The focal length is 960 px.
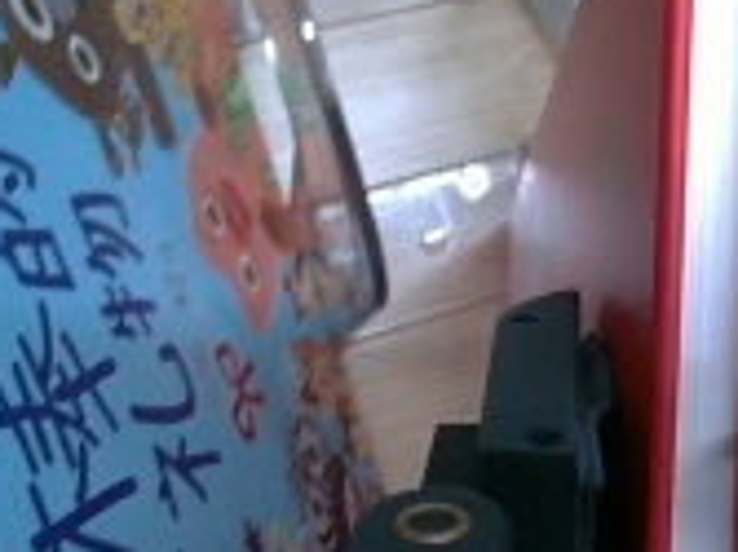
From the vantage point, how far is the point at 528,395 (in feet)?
0.288

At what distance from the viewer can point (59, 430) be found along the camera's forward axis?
155mm

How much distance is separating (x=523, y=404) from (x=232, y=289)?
0.528 ft

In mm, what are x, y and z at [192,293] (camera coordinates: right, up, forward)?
(-36, -4, 218)

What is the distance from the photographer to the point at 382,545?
70 millimetres

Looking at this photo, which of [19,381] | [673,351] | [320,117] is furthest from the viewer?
[320,117]

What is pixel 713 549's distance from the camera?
79 mm

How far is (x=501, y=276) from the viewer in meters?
0.322

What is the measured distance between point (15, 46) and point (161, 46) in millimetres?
68

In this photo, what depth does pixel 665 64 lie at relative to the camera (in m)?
0.086

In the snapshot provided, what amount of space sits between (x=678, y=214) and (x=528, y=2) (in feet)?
0.880

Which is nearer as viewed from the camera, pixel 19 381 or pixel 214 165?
pixel 19 381

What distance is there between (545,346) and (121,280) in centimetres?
11.2

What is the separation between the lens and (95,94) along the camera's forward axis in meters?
0.207

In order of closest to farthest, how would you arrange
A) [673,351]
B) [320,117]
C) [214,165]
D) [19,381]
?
1. [673,351]
2. [19,381]
3. [320,117]
4. [214,165]

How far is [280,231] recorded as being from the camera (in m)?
0.288

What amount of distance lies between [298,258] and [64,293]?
13.1 cm

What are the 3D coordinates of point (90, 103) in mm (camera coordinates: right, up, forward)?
(-52, 33, 203)

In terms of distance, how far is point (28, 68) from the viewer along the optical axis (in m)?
0.186

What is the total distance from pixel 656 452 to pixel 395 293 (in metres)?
0.237

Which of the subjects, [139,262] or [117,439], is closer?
[117,439]

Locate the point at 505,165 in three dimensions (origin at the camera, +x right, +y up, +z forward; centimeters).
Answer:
(4.7, 3.7, 32.7)
